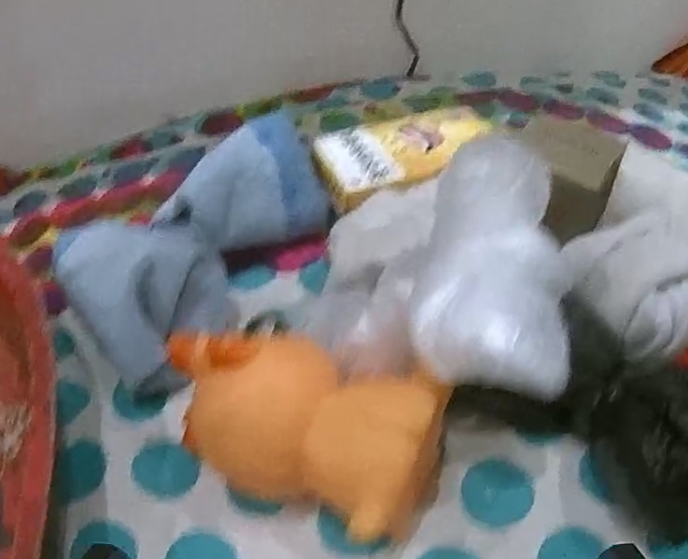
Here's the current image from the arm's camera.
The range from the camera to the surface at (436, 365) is 144 mm.
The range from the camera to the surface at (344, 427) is 139 mm.
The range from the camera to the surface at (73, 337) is 230 mm.
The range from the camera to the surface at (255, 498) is 172 mm.
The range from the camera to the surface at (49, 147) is 352 mm.
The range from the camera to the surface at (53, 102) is 333 mm.
